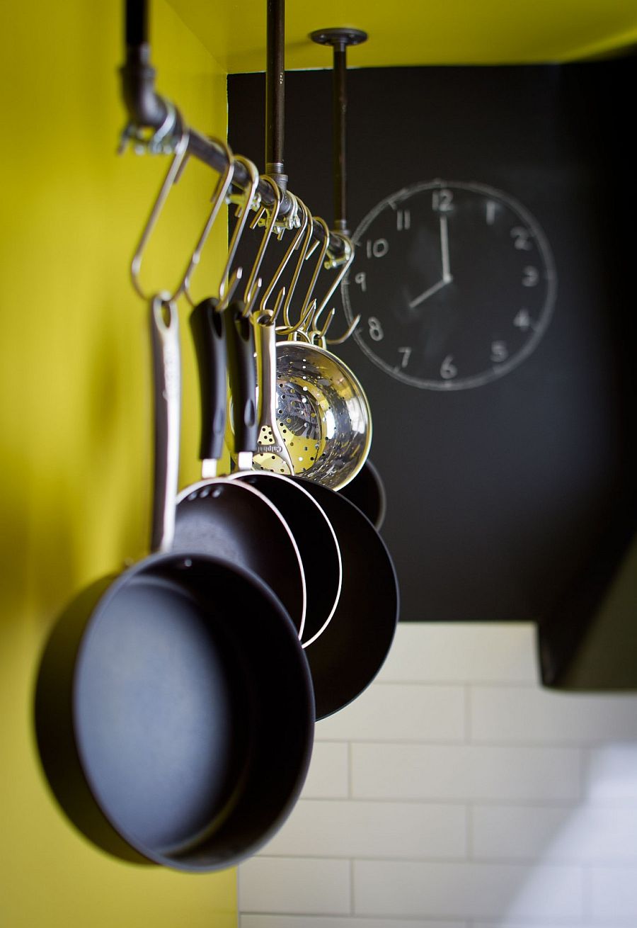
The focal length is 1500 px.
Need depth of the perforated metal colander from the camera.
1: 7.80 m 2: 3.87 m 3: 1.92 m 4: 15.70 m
3
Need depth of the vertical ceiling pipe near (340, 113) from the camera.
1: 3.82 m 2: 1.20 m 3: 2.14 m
3
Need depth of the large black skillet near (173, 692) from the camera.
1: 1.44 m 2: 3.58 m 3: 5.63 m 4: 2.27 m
1
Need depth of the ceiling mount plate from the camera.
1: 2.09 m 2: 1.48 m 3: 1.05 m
1
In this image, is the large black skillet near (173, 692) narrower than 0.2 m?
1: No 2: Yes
1
